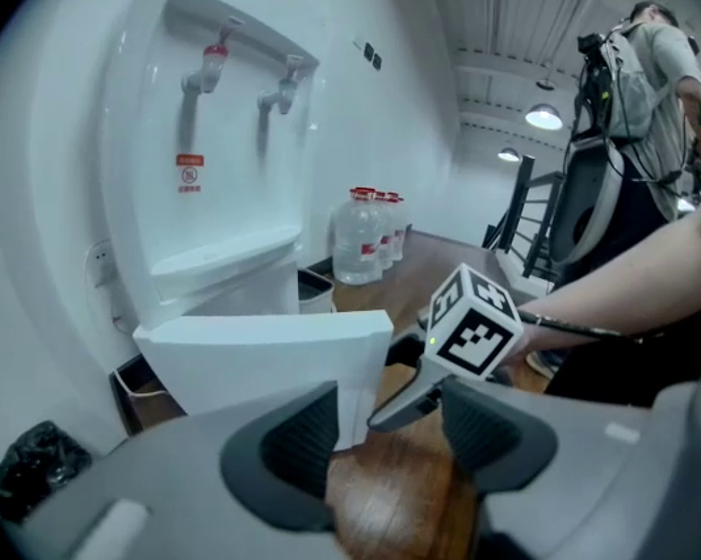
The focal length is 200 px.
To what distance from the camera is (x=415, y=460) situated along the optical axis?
337 millimetres

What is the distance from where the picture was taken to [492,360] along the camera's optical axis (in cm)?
13.8

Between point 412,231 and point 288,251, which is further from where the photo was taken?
point 412,231

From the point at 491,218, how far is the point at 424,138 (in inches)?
109.09

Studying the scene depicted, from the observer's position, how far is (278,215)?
0.32m

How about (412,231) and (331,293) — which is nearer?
(331,293)

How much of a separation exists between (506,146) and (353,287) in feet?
15.98

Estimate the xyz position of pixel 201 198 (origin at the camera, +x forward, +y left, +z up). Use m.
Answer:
(0.202, 0.180, 0.097)

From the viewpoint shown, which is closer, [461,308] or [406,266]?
[461,308]

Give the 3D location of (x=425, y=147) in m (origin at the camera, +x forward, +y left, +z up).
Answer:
(1.974, -0.851, 1.586)

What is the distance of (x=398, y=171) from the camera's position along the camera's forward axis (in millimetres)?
1584

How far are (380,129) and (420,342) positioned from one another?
1438 millimetres

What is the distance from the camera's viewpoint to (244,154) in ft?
0.75

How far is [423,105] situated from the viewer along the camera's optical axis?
5.060 ft

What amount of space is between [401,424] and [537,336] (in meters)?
0.18

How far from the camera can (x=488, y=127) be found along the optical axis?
3059mm

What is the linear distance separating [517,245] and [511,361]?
2.25 metres

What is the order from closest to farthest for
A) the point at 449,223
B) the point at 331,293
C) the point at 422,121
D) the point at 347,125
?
the point at 331,293, the point at 347,125, the point at 422,121, the point at 449,223

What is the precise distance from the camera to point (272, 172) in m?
0.28

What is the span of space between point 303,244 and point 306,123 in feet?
0.68

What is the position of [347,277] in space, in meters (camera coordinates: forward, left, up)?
(1.065, 0.018, 0.014)

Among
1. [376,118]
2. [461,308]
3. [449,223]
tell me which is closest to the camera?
[461,308]

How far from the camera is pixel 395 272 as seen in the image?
1.28 meters
